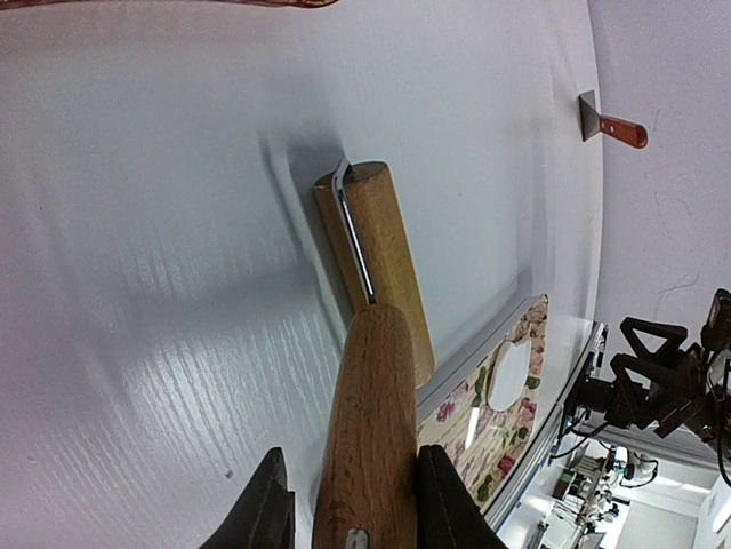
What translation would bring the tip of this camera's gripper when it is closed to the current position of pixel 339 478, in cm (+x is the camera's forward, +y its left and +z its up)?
(-2.0, 0.4, 0.8)

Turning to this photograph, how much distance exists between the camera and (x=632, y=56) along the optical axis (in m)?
0.53

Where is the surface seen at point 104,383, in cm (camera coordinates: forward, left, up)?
(10.3, 8.1, -3.7)

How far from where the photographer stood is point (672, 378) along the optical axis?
265mm

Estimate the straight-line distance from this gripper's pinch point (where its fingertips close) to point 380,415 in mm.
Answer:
18

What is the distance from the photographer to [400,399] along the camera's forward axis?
0.10m

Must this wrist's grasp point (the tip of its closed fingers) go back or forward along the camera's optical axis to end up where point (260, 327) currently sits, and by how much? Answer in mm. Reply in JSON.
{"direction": "forward", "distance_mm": 51}

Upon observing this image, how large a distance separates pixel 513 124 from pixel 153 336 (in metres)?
0.29

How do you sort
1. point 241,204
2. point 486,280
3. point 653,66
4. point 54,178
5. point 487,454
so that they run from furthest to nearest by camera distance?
point 653,66 > point 487,454 > point 486,280 > point 241,204 > point 54,178

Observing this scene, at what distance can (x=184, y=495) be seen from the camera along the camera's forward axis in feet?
0.41

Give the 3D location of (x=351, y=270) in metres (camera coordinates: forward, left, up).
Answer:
(0.153, 0.002, -0.001)

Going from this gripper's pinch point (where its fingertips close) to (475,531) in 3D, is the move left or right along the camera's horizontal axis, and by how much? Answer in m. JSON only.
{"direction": "right", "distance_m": 0.020}

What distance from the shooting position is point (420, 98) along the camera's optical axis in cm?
19.6

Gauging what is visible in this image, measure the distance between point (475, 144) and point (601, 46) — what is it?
0.61 metres

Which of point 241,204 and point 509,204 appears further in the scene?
point 509,204

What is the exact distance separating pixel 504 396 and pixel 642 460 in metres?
2.07

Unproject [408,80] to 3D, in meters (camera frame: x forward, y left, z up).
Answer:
(0.186, -0.027, 0.098)

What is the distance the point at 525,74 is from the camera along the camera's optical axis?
30.1cm

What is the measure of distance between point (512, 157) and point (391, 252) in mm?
196

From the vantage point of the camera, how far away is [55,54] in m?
0.08

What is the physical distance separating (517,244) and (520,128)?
0.328 ft

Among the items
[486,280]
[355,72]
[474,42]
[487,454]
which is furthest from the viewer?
[487,454]

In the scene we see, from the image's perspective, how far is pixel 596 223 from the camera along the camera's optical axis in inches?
23.60

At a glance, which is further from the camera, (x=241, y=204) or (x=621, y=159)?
(x=621, y=159)

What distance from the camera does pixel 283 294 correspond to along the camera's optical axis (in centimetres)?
15.1

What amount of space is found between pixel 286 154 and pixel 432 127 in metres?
0.10

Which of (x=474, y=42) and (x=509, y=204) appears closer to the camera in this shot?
(x=474, y=42)
